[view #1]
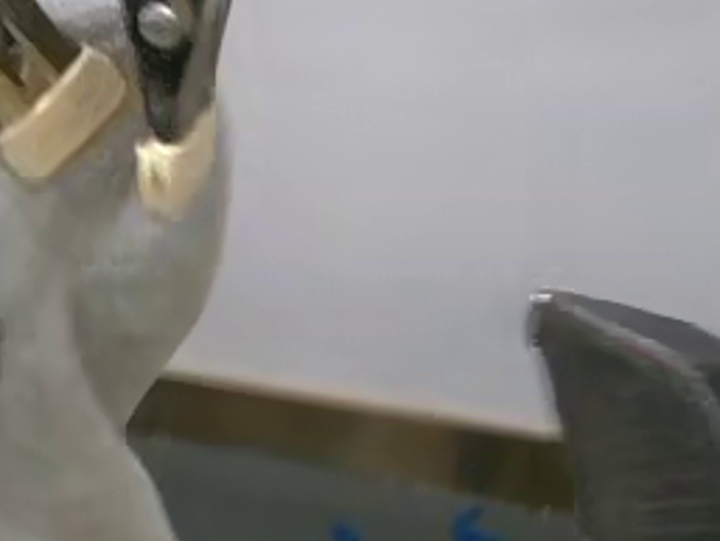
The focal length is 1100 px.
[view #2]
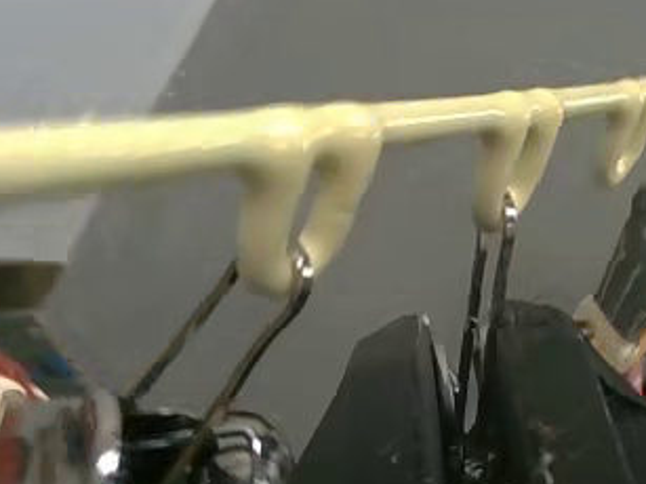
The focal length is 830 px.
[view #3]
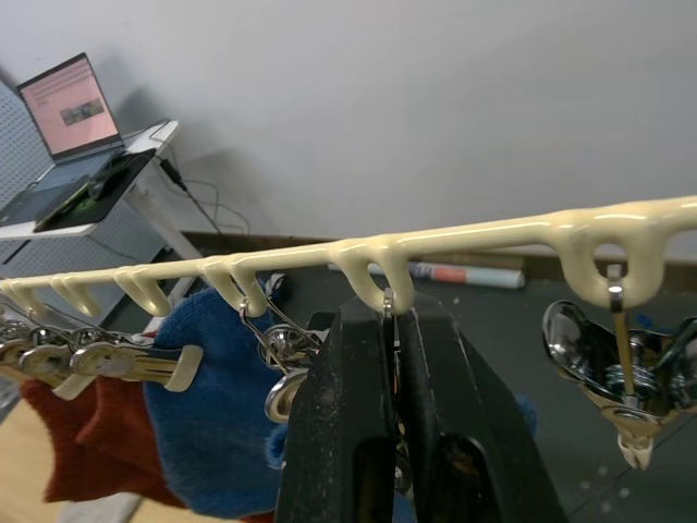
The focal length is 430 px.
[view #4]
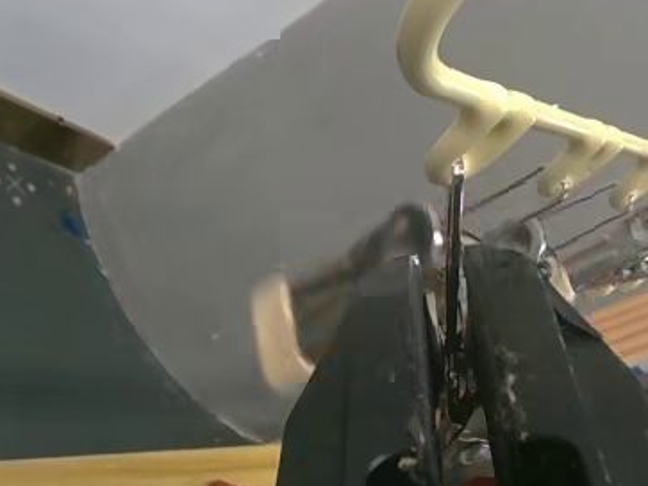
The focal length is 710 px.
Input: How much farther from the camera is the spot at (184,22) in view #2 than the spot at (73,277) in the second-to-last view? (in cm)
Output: 96.6 centimetres.
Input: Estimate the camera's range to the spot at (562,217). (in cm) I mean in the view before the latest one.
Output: About 6.9 centimetres.
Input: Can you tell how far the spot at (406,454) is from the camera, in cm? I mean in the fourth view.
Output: About 6.2 centimetres.
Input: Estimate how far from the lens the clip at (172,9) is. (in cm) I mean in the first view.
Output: About 15.8 centimetres.
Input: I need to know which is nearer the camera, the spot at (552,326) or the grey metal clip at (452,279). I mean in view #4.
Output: The spot at (552,326).
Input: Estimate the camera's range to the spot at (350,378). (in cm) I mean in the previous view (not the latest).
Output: About 6.6 centimetres.
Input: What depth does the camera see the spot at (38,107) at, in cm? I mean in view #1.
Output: About 17.2 centimetres.
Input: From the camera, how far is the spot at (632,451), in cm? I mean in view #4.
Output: About 6.0 centimetres.
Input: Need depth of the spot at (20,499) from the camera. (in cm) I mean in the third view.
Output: About 43.0 centimetres.
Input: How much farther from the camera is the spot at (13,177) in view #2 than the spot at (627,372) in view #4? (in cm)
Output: 3.3 centimetres.
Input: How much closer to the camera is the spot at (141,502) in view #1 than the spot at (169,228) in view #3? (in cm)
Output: 88.1 centimetres.
